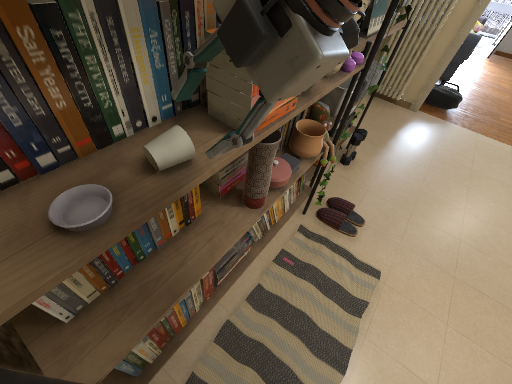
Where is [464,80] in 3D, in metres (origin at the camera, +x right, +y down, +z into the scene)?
(3.153, -1.686, 3.630)

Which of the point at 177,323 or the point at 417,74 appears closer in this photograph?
the point at 177,323

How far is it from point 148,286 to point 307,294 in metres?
0.831

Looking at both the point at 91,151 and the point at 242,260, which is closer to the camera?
the point at 91,151

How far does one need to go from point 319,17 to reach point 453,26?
3002 mm

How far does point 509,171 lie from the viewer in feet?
6.985

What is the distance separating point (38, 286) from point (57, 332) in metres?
0.390

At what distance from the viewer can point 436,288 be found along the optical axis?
4.256ft

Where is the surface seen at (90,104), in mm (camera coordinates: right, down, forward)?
(-248, -131, 360)

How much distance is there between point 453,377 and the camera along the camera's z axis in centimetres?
102.9

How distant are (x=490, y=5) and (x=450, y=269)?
7.759 m

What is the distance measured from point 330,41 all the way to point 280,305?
3.814ft

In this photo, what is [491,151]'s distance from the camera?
2324 millimetres

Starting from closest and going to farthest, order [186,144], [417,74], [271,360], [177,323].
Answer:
[186,144]
[177,323]
[271,360]
[417,74]

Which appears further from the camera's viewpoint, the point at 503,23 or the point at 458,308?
the point at 503,23

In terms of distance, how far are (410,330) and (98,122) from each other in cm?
145.8

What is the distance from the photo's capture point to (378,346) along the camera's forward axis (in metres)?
1.077

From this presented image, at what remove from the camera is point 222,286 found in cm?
97.9

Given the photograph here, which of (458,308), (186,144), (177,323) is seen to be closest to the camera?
(186,144)

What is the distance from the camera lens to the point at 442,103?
2.754 m

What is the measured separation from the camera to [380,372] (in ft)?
3.319

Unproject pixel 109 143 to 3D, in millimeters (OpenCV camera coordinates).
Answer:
(-254, -84, 417)

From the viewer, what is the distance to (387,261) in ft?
4.512
